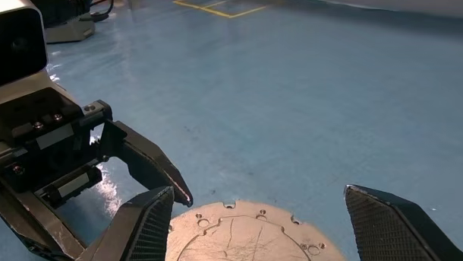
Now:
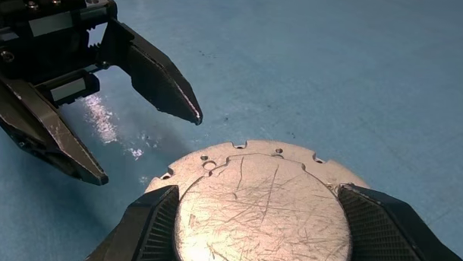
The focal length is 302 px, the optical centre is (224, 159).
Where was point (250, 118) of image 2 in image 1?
[234, 187]
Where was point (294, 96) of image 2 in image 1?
[271, 160]
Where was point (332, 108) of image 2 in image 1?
[306, 168]
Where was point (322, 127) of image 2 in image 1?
[299, 188]
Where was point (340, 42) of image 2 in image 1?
[309, 100]
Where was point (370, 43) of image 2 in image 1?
[335, 98]
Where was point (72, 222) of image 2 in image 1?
out of view
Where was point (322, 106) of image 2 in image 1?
[298, 166]
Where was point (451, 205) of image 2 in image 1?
hidden
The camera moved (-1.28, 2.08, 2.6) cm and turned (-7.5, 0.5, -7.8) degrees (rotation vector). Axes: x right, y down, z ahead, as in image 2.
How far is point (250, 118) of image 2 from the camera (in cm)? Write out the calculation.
Match in image 1: (234, 187)
Lens distortion: small
Without the rotation = (234, 187) rotated by (7.5, -0.5, 7.8) degrees = (230, 148)
Parallax in y = 148 − 118 = 30 px
Pixels from centre = 148 − 159 = -11 px
Depth = (focal length × move down − pixels from centre × move ahead) / parallax = (302 × 2.08 − (-11) × 2.6) / 30 = (628.16 − (-28.6)) / 30 = 656.76 / 30 = 21.9 cm
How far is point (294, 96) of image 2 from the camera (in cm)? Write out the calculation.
Match in image 1: (271, 160)
Lens distortion: small
Without the rotation = (271, 160) rotated by (7.5, -0.5, 7.8) degrees = (271, 127)
Parallax in y = 127 − 96 = 31 px
Pixels from centre = 127 − 159 = -32 px
Depth = (focal length × move down − pixels from centre × move ahead) / parallax = (302 × 2.08 − (-32) × 2.6) / 31 = (628.16 − (-83.2)) / 31 = 711.36 / 31 = 22.9 cm
